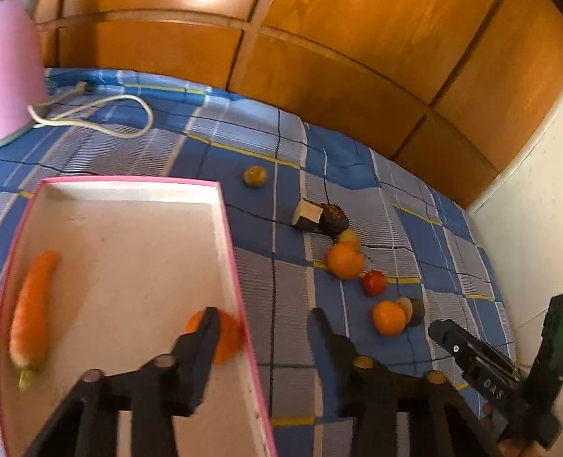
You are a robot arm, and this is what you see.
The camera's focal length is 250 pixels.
<question>What's the depth to the orange at (230, 340)? Reply in plain English.</question>
<answer>The orange at (230, 340) has a depth from the camera of 6 in.</answer>
<question>How far from the camera would you say pixel (416, 326) is? Reply in plain English.</question>
<answer>Seen from the camera, pixel (416, 326) lies at a depth of 10 in.</answer>
<question>How far apart, point to point, are the orange at (230, 340) and the pink-rimmed white tray at (130, 196)? Reply in plain English.</question>
<answer>A straight line from the orange at (230, 340) to the pink-rimmed white tray at (130, 196) would be 7 in long.</answer>
<question>how far past pixel (345, 330) is pixel (266, 154), depth-wise
Reply in plain English.</question>
<answer>With pixel (345, 330) set to zero depth, pixel (266, 154) sits at 5 in.</answer>
<question>what's the real distance pixel (345, 330) to pixel (266, 154)
Reply in plain English.</question>
<answer>A straight line from pixel (345, 330) to pixel (266, 154) would be 10 in long.</answer>
<question>Judge whether pixel (409, 348) lies more than 4 in away from the camera.</question>
<answer>Yes</answer>
<question>Is pixel (224, 237) in front of pixel (301, 258), as seen from the camera?</question>
<answer>Yes</answer>
<question>Tell me how far into the scene the pink-rimmed white tray at (130, 196) sits, measured from the camera. Reply in plain English.</question>
<answer>The pink-rimmed white tray at (130, 196) has a depth from the camera of 8 in.</answer>
